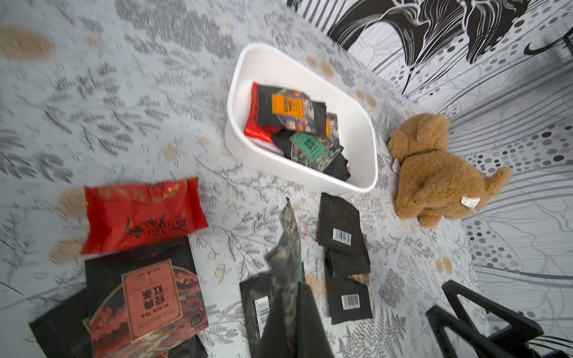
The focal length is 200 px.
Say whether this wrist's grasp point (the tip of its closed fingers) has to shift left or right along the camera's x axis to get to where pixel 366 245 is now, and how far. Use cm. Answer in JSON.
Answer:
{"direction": "right", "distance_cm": 13.8}

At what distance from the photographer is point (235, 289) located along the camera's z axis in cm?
23.0

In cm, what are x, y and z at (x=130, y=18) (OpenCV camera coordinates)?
(-20.5, -19.6, 26.0)

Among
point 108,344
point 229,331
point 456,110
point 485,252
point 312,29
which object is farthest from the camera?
point 456,110

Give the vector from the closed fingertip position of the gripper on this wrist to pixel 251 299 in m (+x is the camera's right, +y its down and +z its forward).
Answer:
(-0.044, 0.078, 0.137)

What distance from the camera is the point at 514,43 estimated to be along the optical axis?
51.4 cm

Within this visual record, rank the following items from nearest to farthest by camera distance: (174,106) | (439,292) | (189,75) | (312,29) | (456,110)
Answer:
(174,106), (189,75), (439,292), (312,29), (456,110)

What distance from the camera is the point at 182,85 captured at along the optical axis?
269 millimetres

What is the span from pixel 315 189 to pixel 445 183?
245 mm

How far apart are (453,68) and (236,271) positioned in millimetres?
748

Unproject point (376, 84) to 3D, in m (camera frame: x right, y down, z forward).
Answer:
(0.243, -0.251, 0.563)

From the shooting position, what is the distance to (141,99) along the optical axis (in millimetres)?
237

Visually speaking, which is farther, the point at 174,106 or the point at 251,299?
the point at 174,106

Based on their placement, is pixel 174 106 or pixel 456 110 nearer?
pixel 174 106

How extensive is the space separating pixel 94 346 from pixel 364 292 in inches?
12.22

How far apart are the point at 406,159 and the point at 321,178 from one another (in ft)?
0.98

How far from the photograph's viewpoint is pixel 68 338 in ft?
0.48

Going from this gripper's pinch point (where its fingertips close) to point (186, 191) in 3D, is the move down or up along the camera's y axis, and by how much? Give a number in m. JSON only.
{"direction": "up", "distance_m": 0.039}

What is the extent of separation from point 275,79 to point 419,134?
0.32 meters

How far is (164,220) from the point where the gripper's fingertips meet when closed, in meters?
0.15

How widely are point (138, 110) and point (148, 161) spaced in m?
0.06

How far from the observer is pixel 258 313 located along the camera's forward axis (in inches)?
9.11

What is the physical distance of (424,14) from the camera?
467 millimetres

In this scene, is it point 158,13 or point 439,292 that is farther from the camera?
point 439,292

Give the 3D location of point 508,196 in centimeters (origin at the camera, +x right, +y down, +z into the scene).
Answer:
(62.4, 4.2, 57.2)

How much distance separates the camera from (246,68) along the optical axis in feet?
0.95

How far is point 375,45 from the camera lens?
0.53 meters
